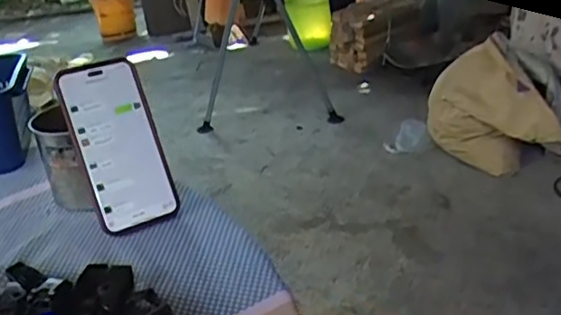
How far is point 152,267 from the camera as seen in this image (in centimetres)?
50.1

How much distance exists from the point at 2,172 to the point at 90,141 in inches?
8.30

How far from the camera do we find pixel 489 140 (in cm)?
221.3

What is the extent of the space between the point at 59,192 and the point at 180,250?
0.166 metres

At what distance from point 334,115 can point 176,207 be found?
2.336 meters

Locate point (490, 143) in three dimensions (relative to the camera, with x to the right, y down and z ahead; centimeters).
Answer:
(79.1, -5.3, 221.0)

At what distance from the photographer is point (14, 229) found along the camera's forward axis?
57.3 cm

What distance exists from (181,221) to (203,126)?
7.700 ft

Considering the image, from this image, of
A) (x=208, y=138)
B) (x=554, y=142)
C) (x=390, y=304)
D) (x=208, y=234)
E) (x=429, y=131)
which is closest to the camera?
(x=208, y=234)

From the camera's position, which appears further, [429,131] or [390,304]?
[429,131]

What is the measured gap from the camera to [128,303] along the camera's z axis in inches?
17.19

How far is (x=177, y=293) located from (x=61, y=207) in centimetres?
20.6

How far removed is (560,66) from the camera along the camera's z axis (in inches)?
78.01

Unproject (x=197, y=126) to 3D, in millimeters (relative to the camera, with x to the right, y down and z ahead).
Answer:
(-408, -154, 2895)

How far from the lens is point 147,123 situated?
0.571m

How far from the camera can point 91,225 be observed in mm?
552

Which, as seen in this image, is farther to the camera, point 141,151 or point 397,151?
point 397,151

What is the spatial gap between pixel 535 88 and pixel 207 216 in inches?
68.29

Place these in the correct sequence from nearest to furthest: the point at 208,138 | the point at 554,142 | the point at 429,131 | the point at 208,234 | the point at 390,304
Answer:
the point at 208,234, the point at 390,304, the point at 554,142, the point at 429,131, the point at 208,138

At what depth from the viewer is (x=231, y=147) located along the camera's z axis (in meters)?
2.695

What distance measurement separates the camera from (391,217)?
2011 mm

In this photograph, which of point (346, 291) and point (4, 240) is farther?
point (346, 291)

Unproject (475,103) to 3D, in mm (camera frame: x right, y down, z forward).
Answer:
(720, -199, 2168)
